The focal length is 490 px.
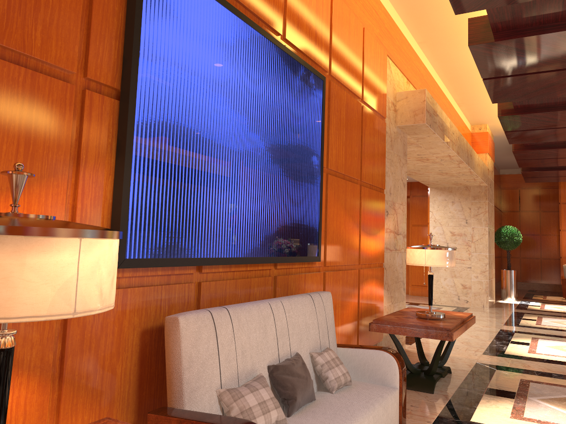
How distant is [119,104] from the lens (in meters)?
2.10

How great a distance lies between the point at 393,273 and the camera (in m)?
5.77

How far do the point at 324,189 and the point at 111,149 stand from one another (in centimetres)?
217

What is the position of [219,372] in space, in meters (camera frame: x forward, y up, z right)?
(2.18, -0.81, -0.28)

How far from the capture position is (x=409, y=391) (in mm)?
4310

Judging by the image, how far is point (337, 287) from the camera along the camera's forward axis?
4.15 m

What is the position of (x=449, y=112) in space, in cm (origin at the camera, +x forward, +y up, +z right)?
(897, 147, 304)

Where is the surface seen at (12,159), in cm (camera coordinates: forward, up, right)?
(168, 11, -93)

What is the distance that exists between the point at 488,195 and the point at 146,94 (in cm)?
1059

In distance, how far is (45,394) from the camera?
5.80 feet

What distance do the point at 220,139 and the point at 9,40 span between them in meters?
1.16

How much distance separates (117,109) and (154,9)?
1.67 feet

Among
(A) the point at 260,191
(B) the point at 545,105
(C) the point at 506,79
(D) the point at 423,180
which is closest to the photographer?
(A) the point at 260,191

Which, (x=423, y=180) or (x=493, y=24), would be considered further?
(x=423, y=180)

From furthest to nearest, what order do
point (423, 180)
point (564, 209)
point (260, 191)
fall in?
point (564, 209) → point (423, 180) → point (260, 191)

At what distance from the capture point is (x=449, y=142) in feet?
23.2

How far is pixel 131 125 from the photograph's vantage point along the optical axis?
2.08m

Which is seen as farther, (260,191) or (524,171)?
(524,171)

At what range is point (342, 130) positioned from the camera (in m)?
4.33

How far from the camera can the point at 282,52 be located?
10.7 feet

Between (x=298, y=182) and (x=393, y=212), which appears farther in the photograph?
(x=393, y=212)

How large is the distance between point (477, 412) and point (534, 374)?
1.68m

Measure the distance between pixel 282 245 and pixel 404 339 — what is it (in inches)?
142
